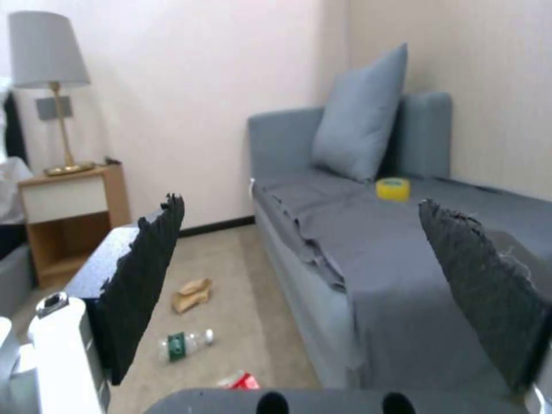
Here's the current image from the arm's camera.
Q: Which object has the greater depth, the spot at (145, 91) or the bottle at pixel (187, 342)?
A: The spot at (145, 91)
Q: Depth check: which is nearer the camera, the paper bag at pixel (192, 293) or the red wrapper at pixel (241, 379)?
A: The red wrapper
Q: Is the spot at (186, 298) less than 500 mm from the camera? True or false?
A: False
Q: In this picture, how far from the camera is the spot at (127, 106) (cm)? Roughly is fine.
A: ~174 cm
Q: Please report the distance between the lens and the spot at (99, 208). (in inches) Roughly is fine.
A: ~58 in
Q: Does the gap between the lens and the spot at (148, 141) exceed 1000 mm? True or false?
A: True
